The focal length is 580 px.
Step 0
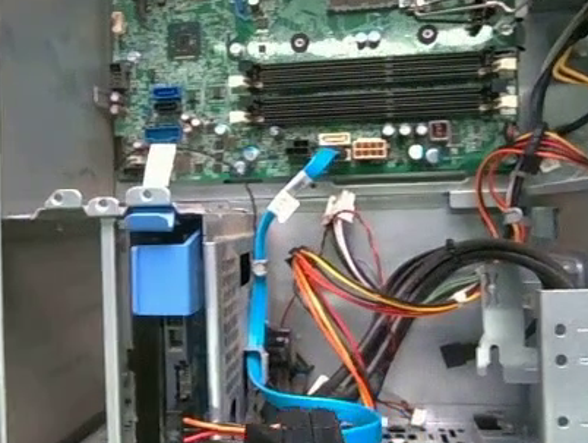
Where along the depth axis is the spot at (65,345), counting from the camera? Depth: 30.2 centimeters.
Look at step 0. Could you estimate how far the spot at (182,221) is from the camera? Depth: 22.1 centimeters.
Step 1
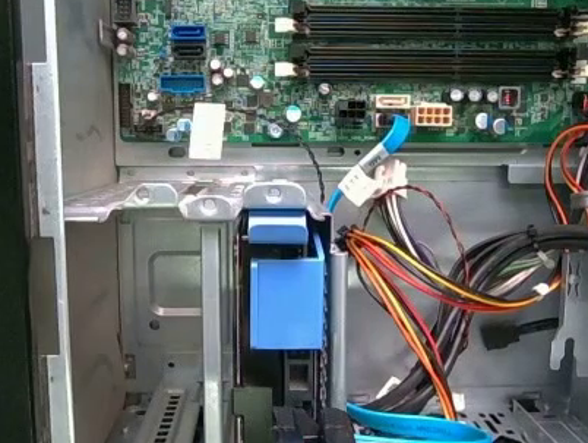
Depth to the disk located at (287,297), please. Approximately 16.5 centimeters.
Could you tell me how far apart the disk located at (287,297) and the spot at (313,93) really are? Looks like 15.6 centimeters.
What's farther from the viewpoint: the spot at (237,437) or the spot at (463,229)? That would be the spot at (463,229).
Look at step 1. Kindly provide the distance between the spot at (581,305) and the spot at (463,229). I'd say 7.2 centimeters.
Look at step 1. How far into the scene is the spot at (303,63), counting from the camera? 28.1 centimeters from the camera.
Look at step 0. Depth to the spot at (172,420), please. The depth is 21.9 centimeters.
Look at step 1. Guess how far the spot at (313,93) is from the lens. About 29.4 centimeters from the camera.
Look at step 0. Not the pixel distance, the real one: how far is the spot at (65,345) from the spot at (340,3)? Around 24.8 centimeters.
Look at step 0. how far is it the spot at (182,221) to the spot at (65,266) 12.0 centimeters or so.
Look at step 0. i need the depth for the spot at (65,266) Approximately 30.7 centimeters.
